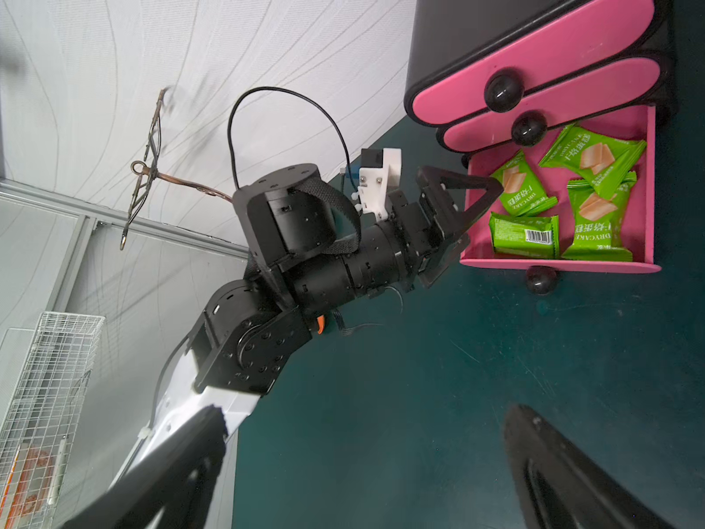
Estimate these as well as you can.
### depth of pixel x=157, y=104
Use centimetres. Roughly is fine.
49 centimetres

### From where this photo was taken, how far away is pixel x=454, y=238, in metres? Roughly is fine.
0.25 metres

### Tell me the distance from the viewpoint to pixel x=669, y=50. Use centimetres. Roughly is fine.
21 centimetres

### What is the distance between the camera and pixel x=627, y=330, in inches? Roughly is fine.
11 inches

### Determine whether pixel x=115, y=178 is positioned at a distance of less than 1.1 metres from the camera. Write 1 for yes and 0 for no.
1

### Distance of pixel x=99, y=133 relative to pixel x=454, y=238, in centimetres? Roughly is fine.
66 centimetres

